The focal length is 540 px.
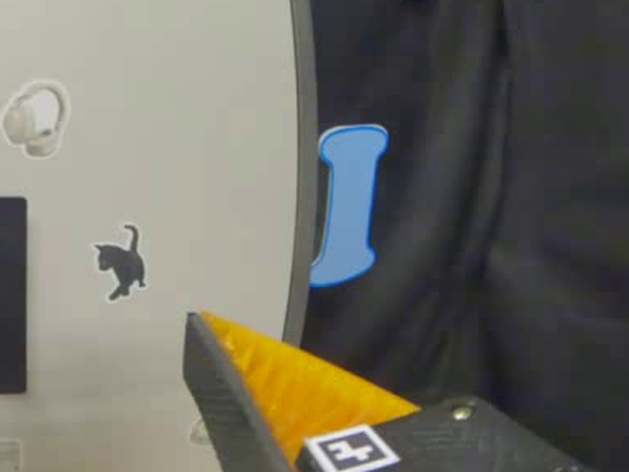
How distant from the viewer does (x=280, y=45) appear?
385 millimetres

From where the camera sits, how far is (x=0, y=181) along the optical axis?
0.953 feet

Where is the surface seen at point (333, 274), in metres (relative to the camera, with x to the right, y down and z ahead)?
(0.038, 0.080, 0.985)

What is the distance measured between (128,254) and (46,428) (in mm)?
172

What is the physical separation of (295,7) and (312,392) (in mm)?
357

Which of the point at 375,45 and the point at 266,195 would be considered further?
the point at 375,45

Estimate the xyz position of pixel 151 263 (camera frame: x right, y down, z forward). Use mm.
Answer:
(-114, 23, 361)

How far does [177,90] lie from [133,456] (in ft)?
1.109

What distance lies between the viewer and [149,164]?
344 millimetres

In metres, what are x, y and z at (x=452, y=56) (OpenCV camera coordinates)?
(0.315, -0.376, 1.026)

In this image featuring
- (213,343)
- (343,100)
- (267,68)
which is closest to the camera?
(213,343)

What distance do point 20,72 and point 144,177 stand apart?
119mm

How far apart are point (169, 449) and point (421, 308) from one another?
2.663 feet

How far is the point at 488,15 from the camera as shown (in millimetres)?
1063

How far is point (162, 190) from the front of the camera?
0.354 metres

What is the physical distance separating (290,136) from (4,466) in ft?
1.221

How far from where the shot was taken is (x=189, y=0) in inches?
13.27

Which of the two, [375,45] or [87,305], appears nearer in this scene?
[87,305]

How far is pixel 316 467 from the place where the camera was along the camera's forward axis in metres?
0.091

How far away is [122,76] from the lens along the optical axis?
32.0 centimetres

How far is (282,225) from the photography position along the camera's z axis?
416mm

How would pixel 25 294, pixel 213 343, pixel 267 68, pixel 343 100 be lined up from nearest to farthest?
pixel 213 343 < pixel 25 294 < pixel 267 68 < pixel 343 100

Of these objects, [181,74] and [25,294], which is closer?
[25,294]
